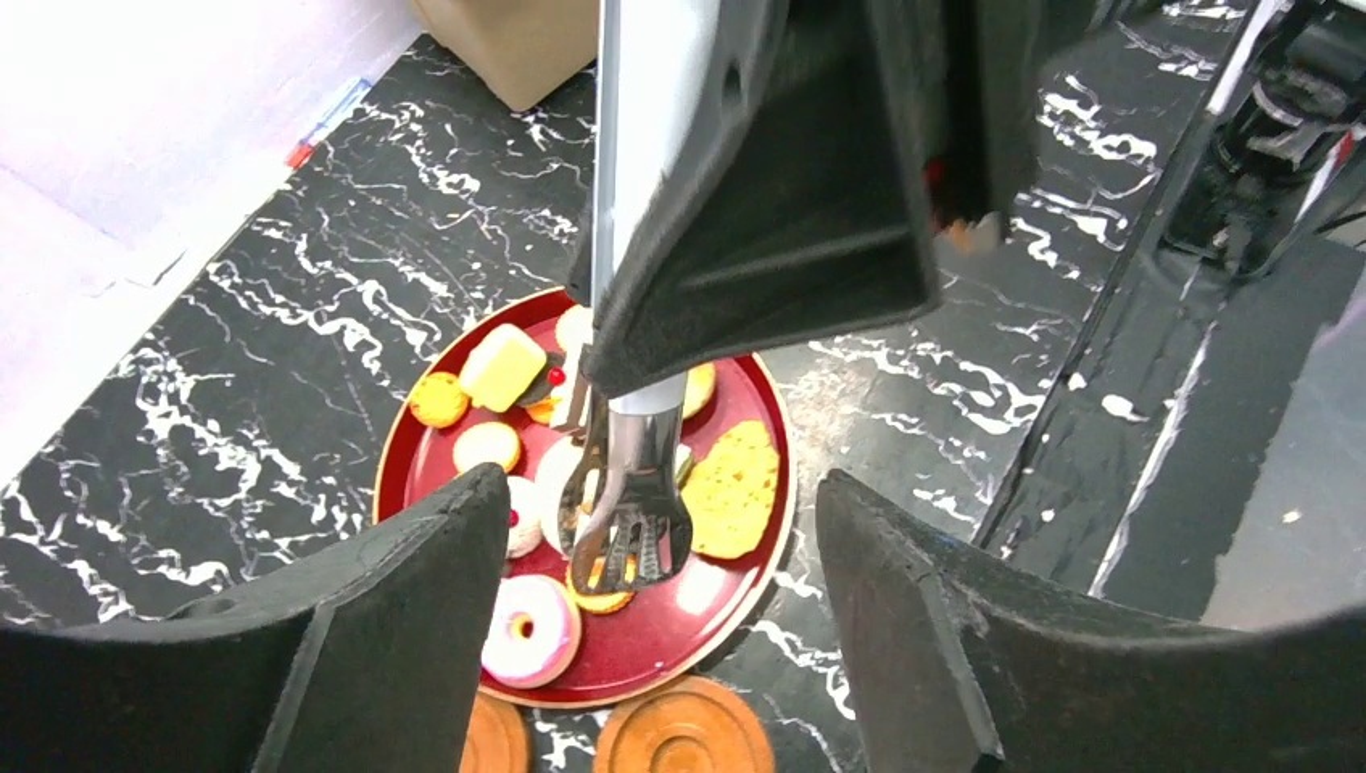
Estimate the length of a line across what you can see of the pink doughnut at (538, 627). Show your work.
Real span ≈ 6.7 cm
Opposite edges: (519, 688), (549, 579)
Apparent span = √((549 − 519)² + (688 − 579)²) = 113 px
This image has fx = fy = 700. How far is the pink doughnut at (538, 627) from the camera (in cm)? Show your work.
Depth = focal length × real span ÷ apparent span = 700 × 6.7 ÷ 113 = 41.5 cm
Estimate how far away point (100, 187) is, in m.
0.598
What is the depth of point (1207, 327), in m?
0.463
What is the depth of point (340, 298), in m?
0.617
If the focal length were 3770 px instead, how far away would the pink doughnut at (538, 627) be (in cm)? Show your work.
Depth = focal length × real span ÷ apparent span = 3770 × 6.7 ÷ 113 = 223.5 cm
